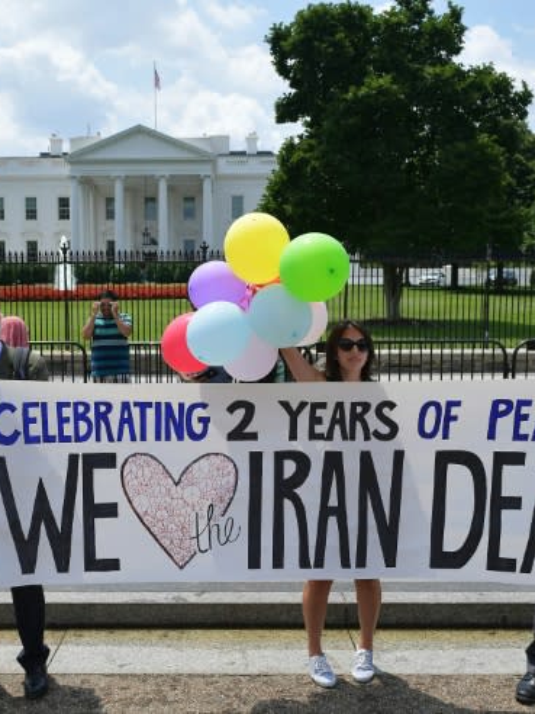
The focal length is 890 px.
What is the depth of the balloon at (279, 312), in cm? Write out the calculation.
Opposite edges: (251, 298), (306, 336)
Real span ≈ 29.4 cm
Span in pixels = √((306 - 251)² + (336 - 298)²) = 67 px
Distance = focal length × real span / span in pixels = 890 × 29.4 / 67 = 390.5 cm
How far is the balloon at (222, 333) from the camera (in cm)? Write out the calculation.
Opposite edges: (186, 333), (251, 333)
Real span ≈ 29.3 cm
Span in pixels = 251 - 186 = 65 px
Distance = focal length × real span / span in pixels = 890 × 29.3 / 65 = 401.2 cm
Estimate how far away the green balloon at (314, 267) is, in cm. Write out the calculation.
Opposite edges: (279, 267), (350, 267)
Real span ≈ 30.5 cm
Span in pixels = 350 - 279 = 71 px
Distance = focal length × real span / span in pixels = 890 × 30.5 / 71 = 382.3 cm
